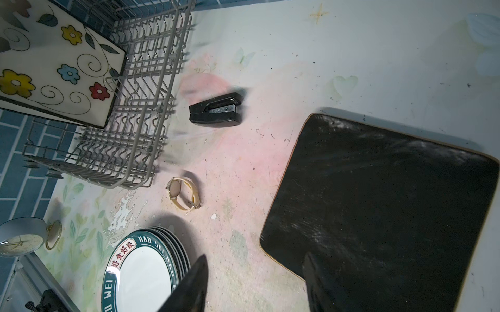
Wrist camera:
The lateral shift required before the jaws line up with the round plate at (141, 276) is 200 millimetres to the left.
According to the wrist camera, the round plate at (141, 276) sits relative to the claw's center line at 224 millimetres down.
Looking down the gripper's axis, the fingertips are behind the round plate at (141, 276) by 131 millimetres.
